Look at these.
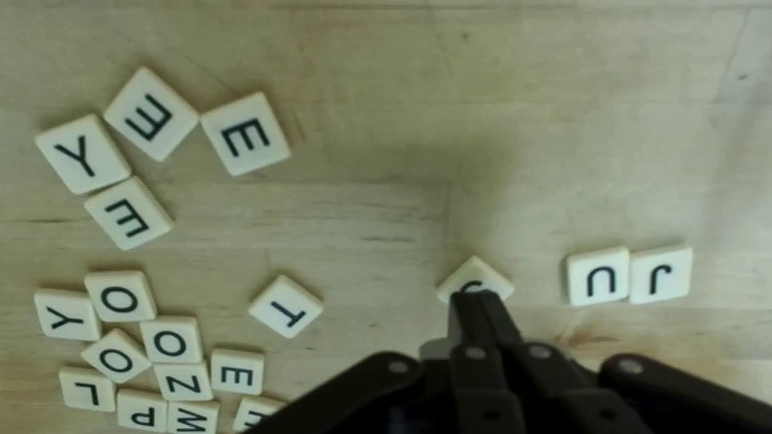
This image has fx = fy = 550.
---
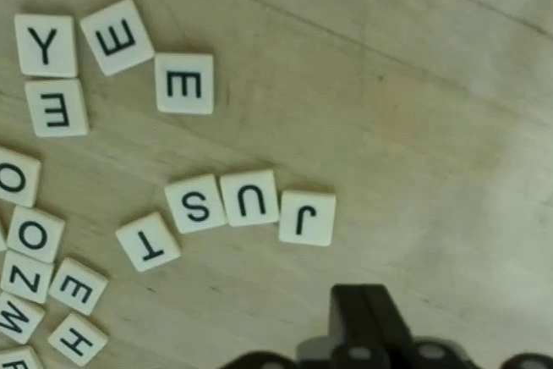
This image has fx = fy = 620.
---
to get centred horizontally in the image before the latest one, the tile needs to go right.
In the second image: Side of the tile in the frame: left.
